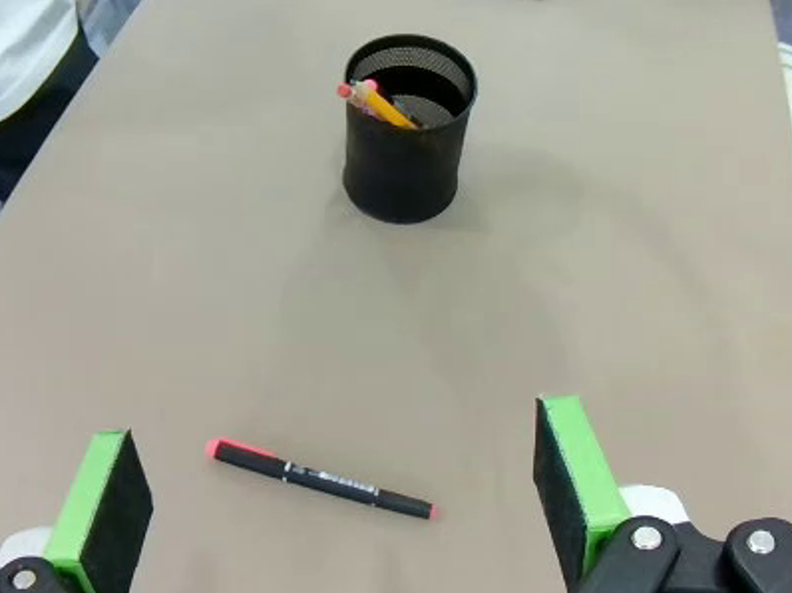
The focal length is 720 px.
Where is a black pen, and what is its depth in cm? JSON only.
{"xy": [321, 478], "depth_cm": 39.3}
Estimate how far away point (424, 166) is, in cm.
44.7
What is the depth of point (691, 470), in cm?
39.3
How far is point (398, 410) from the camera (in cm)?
42.5
